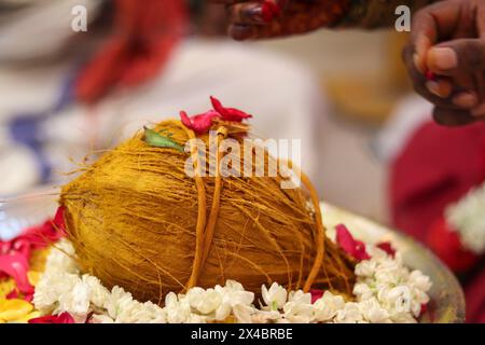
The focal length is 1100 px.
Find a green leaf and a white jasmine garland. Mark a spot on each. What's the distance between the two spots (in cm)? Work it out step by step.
Green leaf: at (161, 140), depth: about 61.1 cm
White jasmine garland: at (234, 301), depth: about 58.9 cm
Offset across the image: about 9.6 cm
Depth offset = 61.1 - 58.9 = 2.2 cm
Straight-line distance = sqrt(offset across the image^2 + depth offset^2) = sqrt(9.6^2 + 2.2^2) = 9.8 cm
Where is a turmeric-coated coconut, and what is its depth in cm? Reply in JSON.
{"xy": [196, 222], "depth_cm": 59.7}
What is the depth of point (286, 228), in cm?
62.0
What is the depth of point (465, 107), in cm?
63.9
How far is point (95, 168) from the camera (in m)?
0.616
